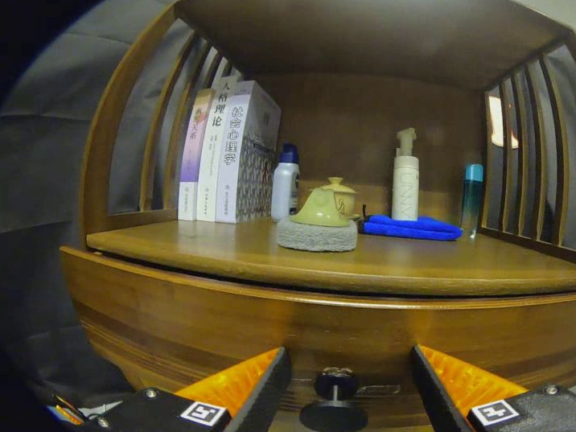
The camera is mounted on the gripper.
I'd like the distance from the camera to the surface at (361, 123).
47.7cm

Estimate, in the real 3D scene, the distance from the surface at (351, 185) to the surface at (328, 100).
21.0cm

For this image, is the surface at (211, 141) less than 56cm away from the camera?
yes

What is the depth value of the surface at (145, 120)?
51.0cm

